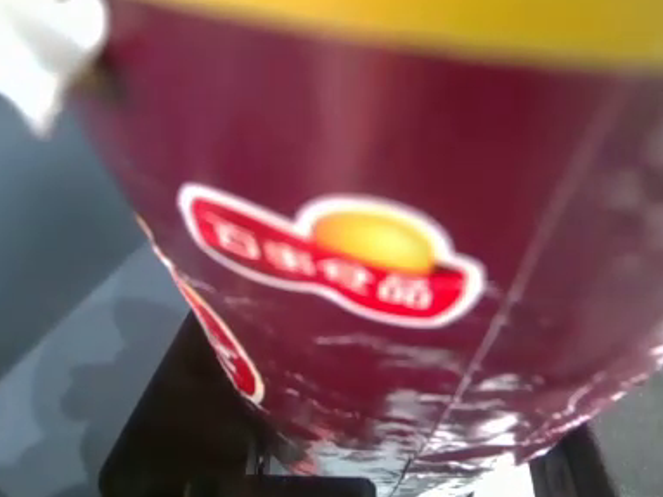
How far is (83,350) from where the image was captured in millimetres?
263

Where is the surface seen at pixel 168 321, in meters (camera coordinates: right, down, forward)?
(-0.078, 0.035, 0.274)

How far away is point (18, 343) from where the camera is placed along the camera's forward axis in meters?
0.262

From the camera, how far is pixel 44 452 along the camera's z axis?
238mm

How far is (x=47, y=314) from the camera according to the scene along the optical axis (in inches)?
10.66

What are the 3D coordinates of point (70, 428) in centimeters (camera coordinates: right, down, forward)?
(-11.2, 7.7, 24.5)

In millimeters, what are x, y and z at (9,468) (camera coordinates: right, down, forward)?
(-131, 90, 233)

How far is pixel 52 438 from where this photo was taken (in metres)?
0.241

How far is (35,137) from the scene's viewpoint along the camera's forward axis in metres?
0.322

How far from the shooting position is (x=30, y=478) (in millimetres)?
232

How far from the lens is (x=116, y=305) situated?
276 mm

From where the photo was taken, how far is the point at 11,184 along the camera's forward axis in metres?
0.306
